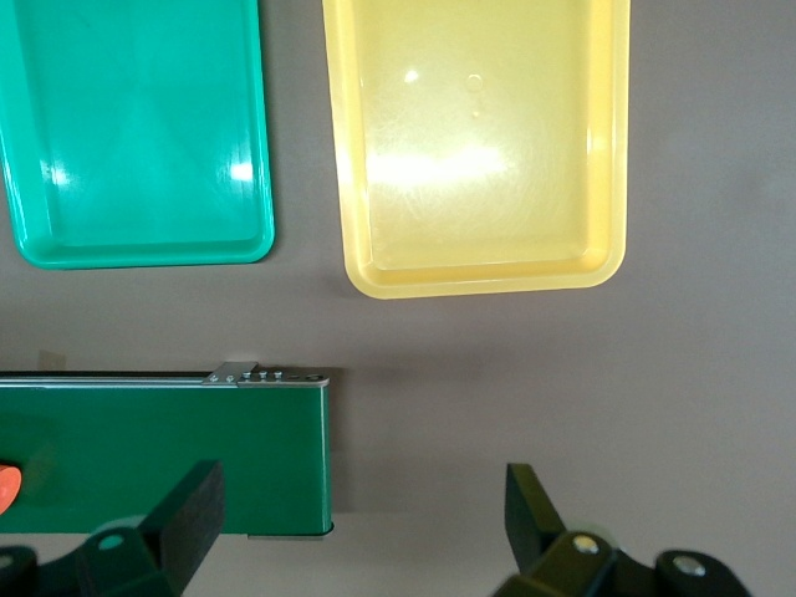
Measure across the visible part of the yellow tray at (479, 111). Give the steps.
Physical span ~ 26.5 cm
Edges: (336, 149), (626, 149)
Span in pixels = 626 - 336 = 290 px
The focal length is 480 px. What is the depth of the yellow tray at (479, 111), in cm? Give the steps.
Distance = focal length * physical span / span in pixels = 480 * 26.5 / 290 = 43.9 cm
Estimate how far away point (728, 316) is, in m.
0.48
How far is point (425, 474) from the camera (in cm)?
52.1
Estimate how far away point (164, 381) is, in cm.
44.2
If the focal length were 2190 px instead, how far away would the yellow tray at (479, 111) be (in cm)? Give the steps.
Distance = focal length * physical span / span in pixels = 2190 * 26.5 / 290 = 200.1 cm
